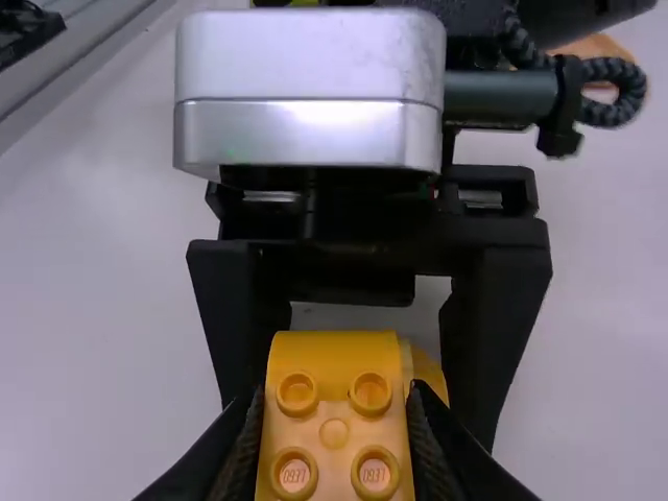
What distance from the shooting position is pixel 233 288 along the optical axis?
0.373ft

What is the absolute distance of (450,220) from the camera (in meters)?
0.11

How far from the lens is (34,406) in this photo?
0.514ft

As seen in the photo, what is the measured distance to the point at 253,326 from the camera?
114 millimetres

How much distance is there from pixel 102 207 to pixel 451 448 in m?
0.24

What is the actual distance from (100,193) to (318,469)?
0.767ft

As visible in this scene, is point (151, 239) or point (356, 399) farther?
point (151, 239)

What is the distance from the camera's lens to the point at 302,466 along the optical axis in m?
0.08

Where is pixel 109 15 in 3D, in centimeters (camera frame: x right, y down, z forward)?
(-22.7, -24.1, 40.6)

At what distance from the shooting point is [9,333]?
7.08 inches

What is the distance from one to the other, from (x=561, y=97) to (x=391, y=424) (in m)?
0.07

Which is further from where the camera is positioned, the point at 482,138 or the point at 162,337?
the point at 482,138

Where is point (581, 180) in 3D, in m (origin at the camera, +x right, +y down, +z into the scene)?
(0.156, -0.048, 0.257)

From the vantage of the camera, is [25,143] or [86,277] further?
[25,143]

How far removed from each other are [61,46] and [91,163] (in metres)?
0.15

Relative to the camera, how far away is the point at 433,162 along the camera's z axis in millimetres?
64

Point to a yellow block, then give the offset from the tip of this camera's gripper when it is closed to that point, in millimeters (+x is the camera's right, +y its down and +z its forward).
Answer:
[334, 402], offset (-1, -2, -5)

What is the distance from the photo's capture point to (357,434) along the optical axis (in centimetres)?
8.6
